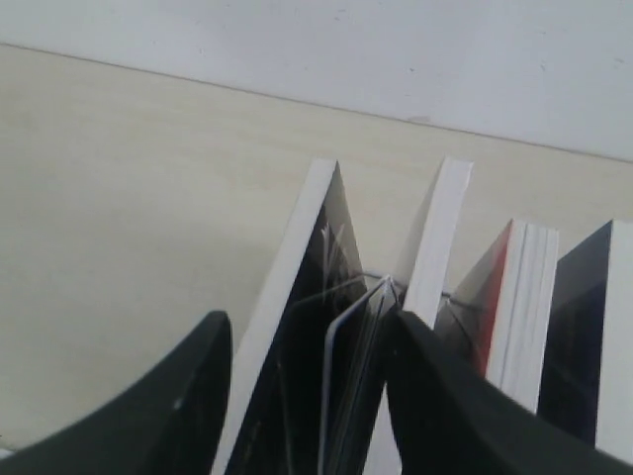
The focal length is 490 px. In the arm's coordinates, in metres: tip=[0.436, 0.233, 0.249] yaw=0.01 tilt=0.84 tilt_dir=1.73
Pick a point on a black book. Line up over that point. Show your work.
Black book: at (297, 375)
Spot straight below the gripper: (360, 424)
Error right in the picture ≈ -0.019 m
Error up in the picture ≈ 0.007 m
Picture right, in the arm's axes = (cos(yaw), sin(yaw)) = (cos(0.01), sin(0.01)) = (1.000, 0.010)
Picture up, in the arm's axes = (-sin(yaw), cos(yaw)) = (-0.010, 1.000)
Move = error right × picture right + error up × picture up = -0.019 × (1.000, 0.010) + 0.007 × (-0.010, 1.000) = (-0.019, 0.007) m
Goal = tip + move = (0.436, 0.233) + (-0.019, 0.007) = (0.417, 0.240) m
Distance to move = √((-0.019)² + 0.007²) = 0.02025 m
Lined up to begin with (within 0.02 m)? 0.02025 ≥ 0.02, so no
